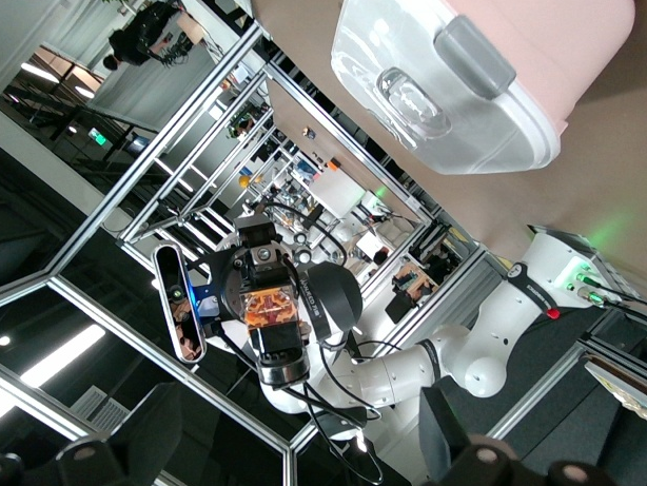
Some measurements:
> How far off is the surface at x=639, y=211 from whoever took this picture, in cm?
~58.6 centimetres
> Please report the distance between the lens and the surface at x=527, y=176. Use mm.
~774 millimetres
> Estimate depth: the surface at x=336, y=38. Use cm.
~46.3 centimetres
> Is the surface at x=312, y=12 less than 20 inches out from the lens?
no
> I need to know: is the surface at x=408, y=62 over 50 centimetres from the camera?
no
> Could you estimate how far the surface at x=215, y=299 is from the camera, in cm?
~39.0 centimetres
